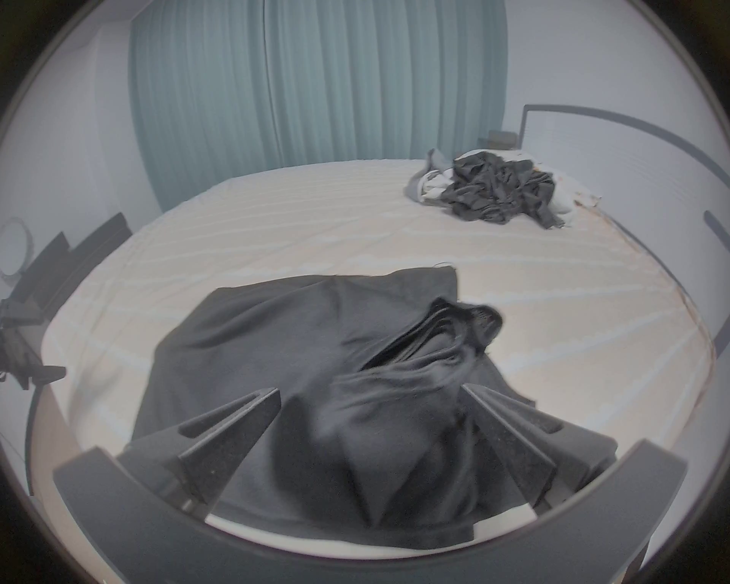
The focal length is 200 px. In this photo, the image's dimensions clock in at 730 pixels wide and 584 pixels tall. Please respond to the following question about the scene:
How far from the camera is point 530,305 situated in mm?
181

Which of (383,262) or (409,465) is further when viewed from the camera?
(383,262)

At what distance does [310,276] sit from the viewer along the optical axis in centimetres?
21.3

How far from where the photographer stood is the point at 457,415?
101mm

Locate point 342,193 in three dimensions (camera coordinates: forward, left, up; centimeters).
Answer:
(49.1, 5.9, 26.5)

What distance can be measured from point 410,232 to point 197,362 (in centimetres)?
31.4

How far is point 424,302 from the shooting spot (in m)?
0.173

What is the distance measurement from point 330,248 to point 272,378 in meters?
0.196

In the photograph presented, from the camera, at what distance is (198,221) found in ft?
1.485

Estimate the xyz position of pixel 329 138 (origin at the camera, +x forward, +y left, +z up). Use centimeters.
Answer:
(120.1, 25.1, 111.9)

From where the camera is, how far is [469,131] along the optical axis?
1.132 meters

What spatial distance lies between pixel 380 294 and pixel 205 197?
111.2cm

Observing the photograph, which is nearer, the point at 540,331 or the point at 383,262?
the point at 540,331

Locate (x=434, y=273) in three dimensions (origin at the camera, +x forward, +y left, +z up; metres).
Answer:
(0.198, -0.072, 0.020)

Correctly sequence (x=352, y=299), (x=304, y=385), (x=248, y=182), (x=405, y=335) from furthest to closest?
(x=248, y=182) → (x=352, y=299) → (x=405, y=335) → (x=304, y=385)

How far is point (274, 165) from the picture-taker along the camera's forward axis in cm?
132.7

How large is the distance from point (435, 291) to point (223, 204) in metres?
0.735

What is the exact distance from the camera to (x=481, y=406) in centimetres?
7.1

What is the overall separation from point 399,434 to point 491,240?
0.313 metres

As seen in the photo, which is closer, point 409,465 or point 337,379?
point 409,465

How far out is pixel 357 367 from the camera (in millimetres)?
129

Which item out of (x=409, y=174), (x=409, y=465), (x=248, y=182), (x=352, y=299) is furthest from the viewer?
(x=248, y=182)

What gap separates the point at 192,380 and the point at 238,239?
28.9 centimetres
